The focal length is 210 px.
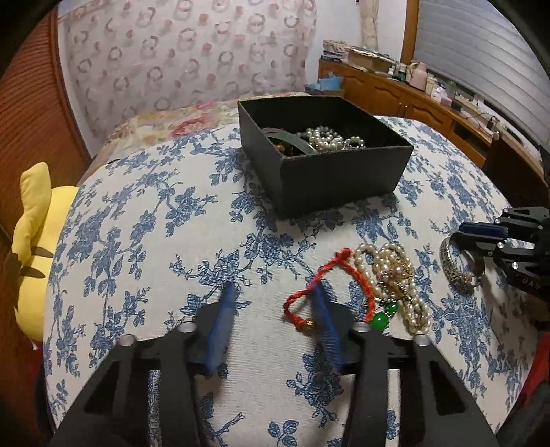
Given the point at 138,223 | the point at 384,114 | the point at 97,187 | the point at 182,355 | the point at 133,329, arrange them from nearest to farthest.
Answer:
the point at 182,355, the point at 133,329, the point at 138,223, the point at 97,187, the point at 384,114

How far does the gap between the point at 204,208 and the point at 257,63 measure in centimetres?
205.8

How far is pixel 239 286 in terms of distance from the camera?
0.432 ft

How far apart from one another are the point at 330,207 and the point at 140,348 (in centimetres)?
16.5

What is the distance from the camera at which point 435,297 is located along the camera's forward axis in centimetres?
12.3

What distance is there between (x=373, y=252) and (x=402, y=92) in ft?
5.163

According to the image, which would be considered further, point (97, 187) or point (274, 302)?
point (97, 187)

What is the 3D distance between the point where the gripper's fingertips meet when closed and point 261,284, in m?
0.009

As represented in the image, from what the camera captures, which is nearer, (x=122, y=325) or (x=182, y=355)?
(x=182, y=355)

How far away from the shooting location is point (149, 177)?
20.4 centimetres

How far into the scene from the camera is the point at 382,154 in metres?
0.140

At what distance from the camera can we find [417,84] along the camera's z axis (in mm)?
1026

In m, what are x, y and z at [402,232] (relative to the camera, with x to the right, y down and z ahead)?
(0.111, -0.002, 0.161)

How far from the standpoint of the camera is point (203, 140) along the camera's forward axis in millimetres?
245

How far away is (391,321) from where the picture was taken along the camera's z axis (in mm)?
115

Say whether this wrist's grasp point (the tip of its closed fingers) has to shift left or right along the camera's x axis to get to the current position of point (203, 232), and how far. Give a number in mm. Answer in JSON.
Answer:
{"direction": "left", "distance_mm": 55}

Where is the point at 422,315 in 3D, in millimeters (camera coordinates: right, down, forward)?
(103, 57, 113)

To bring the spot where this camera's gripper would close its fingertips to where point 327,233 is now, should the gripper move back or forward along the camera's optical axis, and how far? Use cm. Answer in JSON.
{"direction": "forward", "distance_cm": 2.8}

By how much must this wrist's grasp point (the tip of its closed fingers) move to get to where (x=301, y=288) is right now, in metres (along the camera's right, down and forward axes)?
(0.018, 0.000, 0.001)

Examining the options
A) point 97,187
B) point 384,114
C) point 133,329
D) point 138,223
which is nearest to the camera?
point 133,329

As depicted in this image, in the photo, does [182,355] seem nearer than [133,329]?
Yes

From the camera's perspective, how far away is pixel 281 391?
0.093 metres

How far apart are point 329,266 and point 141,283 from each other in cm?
13.5

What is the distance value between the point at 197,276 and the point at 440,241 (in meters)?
0.211

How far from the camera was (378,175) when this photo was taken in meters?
0.160

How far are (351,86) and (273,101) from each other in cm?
182.9

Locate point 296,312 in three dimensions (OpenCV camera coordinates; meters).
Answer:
(0.013, 0.047, 0.122)
